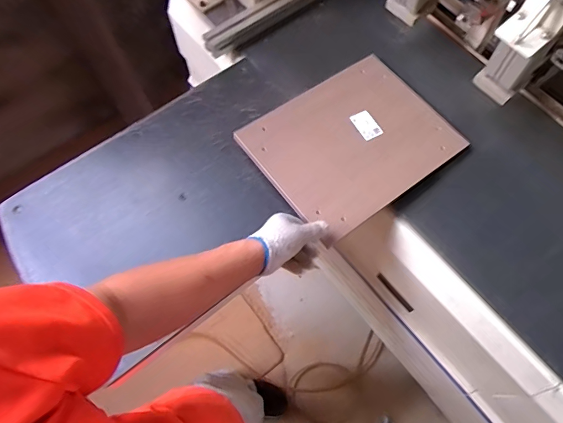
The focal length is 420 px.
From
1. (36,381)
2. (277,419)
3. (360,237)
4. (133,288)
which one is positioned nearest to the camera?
(36,381)

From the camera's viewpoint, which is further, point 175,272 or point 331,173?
point 331,173

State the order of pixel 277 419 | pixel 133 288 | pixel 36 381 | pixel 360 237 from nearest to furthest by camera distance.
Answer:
pixel 36 381 < pixel 133 288 < pixel 360 237 < pixel 277 419

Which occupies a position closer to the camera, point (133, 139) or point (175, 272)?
point (175, 272)

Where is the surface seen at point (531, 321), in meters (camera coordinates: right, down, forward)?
(0.419, 0.184, 0.707)

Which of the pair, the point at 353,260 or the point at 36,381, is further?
the point at 353,260

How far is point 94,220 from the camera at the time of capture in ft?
2.516

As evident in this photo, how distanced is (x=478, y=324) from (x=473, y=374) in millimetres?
286

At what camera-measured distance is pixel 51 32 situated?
1340 mm

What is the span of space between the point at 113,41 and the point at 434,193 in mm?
1279

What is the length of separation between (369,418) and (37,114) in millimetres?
1585

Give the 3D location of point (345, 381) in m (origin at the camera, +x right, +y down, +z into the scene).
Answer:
(0.218, 0.581, 1.438)

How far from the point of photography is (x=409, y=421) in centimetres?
136.1

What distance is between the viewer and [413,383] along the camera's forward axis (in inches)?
55.42

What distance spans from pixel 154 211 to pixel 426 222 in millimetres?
495

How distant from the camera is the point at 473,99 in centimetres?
88.0

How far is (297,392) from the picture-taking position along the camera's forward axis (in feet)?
4.668

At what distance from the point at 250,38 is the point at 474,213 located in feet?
1.942

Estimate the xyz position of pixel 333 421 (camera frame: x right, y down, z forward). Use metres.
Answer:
(0.170, 0.689, 1.386)

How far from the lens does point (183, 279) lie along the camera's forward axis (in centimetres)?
54.2

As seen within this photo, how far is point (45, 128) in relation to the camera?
5.278ft

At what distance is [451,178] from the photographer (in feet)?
2.604

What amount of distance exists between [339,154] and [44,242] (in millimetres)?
559
